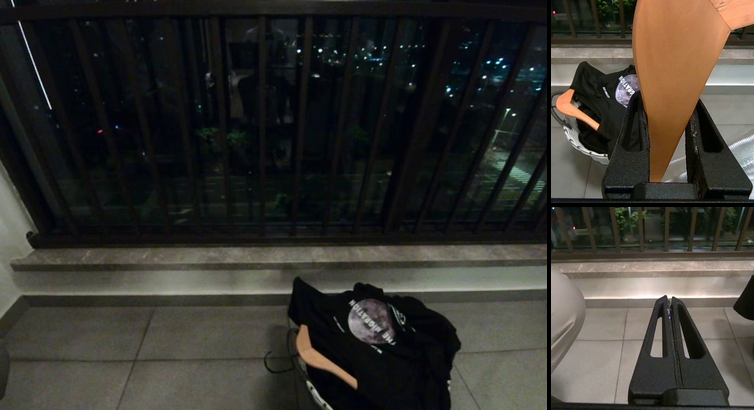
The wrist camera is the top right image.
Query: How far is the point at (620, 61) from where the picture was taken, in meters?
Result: 0.927 m.
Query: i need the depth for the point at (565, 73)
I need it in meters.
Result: 0.994 m.
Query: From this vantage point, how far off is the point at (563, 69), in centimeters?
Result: 97.2 cm.
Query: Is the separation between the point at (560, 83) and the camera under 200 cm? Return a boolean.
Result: True
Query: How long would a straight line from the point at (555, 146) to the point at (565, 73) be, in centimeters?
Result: 39.2 cm.
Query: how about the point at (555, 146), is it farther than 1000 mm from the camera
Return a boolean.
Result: False
